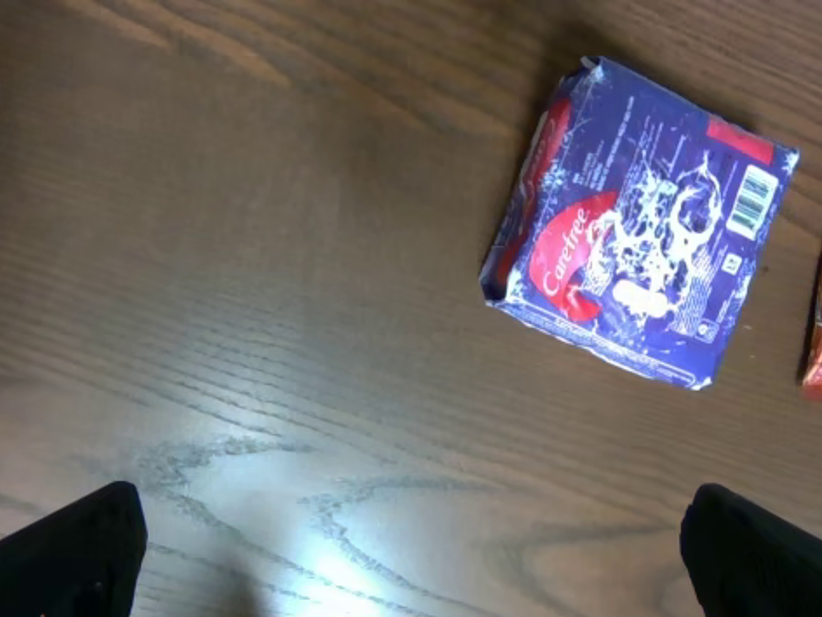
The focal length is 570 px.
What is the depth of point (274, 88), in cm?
29.1
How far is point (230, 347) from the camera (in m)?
0.302
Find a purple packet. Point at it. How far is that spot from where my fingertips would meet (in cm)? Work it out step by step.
Where the fingertips would meet: pixel (406, 515), depth: about 9.5 cm
Purple packet: pixel (622, 260), depth: about 26.1 cm
Ahead = object depth - fingertip depth = 26.1 - 9.5 = 16.6 cm
Right of the fingertips: about 9.8 cm
Down from the fingertips: about -5.9 cm
Straight-line distance = sqrt(ahead^2 + right^2 + down^2) = sqrt(16.6^2 + 9.8^2 + (-5.9)^2) = 20.2 cm
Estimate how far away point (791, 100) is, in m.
0.326
